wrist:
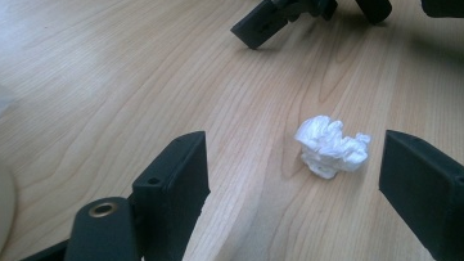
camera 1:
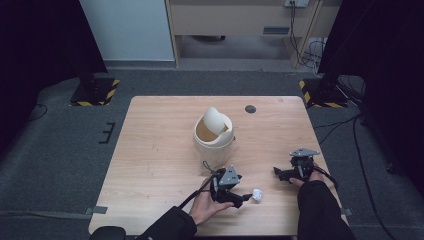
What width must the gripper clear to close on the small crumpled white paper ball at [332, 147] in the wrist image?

~1.5 inches

